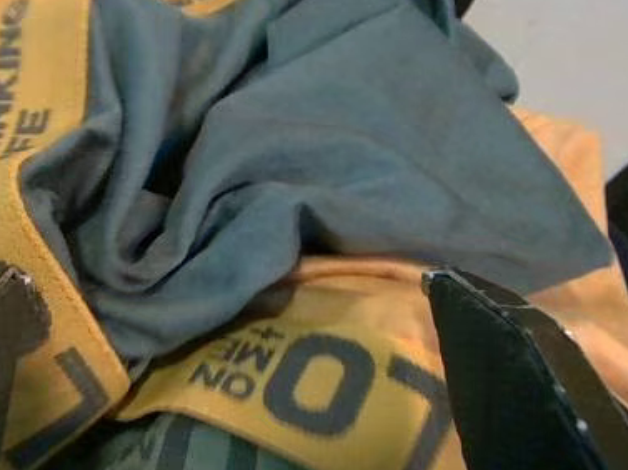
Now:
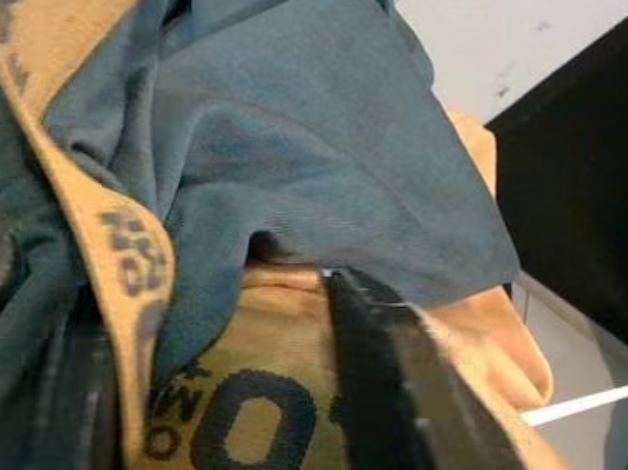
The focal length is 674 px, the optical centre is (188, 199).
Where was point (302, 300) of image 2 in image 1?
[372, 284]
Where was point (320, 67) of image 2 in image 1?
[379, 84]
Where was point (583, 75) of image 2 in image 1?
out of view
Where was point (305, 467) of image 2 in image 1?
[370, 414]
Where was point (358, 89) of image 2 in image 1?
[417, 98]
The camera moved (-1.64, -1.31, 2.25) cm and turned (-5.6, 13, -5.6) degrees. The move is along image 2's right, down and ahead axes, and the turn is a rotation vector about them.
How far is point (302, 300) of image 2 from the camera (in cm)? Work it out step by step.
In image 1: (372, 284)
Lens distortion: small
With the camera's turn undone = (372, 284) rotated by (5.6, -13, 5.6) degrees = (208, 225)
Shift in x = 208 − 302 = -94 px
Pixels from centre = 208 − 188 = 20 px
Depth = (focal length × move right − pixels from centre × move ahead) ÷ shift = (674 × (-1.64) − 20 × 2.25) ÷ (-94) = (-1105.36 − 45) ÷ (-94) = -1150.36 ÷ (-94) = 12.2 cm
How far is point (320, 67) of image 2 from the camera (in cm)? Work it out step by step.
In image 1: (379, 84)
Lens distortion: small
With the camera's turn undone = (379, 84) rotated by (5.6, -13, 5.6) degrees = (237, 32)
Shift in x = 237 − 320 = -83 px
Pixels from centre = 237 − 188 = 49 px
Depth = (focal length × move right − pixels from centre × move ahead) ÷ shift = (674 × (-1.64) − 49 × 2.25) ÷ (-83) = (-1105.36 − 110.25) ÷ (-83) = -1215.61 ÷ (-83) = 14.6 cm
